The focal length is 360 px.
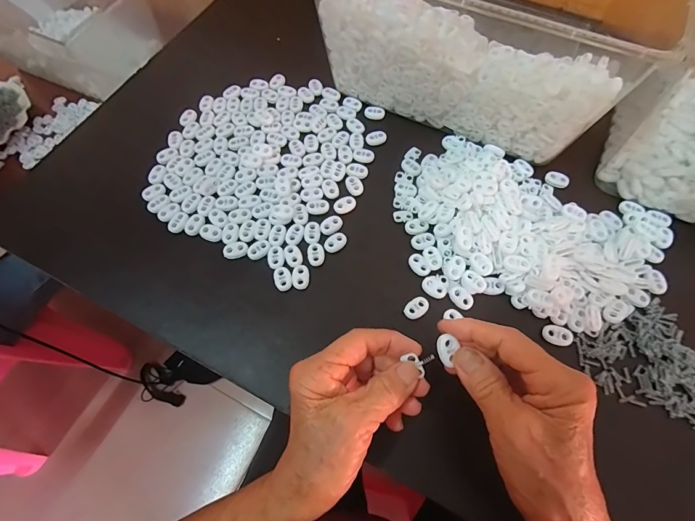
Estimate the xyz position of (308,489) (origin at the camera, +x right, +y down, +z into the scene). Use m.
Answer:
(-0.022, 0.131, 0.203)

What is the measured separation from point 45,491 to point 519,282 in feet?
4.852

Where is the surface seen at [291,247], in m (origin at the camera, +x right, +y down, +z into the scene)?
(-0.052, -0.012, 0.333)

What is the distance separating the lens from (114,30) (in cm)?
61.5

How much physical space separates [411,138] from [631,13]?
0.326 meters

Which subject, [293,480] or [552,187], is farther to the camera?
[552,187]

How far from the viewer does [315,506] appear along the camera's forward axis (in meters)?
0.206

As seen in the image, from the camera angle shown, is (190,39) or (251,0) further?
(251,0)

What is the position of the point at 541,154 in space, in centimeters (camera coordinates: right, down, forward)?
(19.4, -10.6, 35.5)

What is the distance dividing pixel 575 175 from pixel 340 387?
32.6 cm

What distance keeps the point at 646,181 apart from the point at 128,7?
2.693ft

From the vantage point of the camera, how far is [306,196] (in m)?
0.354

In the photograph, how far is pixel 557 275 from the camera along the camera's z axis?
30.1cm

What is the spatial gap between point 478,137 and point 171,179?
32.2 cm

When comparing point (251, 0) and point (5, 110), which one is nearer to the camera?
point (251, 0)

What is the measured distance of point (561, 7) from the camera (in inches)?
18.86

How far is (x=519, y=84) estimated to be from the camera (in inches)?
12.02

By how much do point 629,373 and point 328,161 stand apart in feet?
1.071

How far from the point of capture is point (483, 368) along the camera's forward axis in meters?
0.226

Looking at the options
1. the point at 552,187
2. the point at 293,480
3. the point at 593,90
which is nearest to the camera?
the point at 293,480

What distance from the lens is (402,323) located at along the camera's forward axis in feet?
1.007

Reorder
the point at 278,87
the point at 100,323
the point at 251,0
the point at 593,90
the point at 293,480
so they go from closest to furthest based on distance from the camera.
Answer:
the point at 293,480
the point at 593,90
the point at 278,87
the point at 251,0
the point at 100,323

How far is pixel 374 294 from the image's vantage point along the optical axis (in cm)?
31.9
